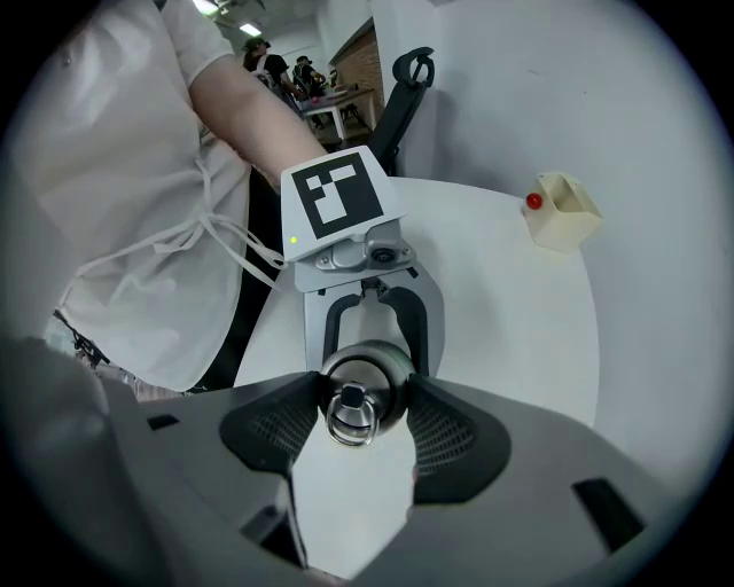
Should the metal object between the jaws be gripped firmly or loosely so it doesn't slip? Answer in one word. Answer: Firmly
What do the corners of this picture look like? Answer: Dark, from a round fisheye view
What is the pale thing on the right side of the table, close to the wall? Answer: A cream-coloured open container
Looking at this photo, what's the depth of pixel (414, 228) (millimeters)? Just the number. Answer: 303
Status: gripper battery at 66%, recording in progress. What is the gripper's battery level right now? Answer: 66%
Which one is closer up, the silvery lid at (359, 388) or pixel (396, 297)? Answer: silvery lid at (359, 388)
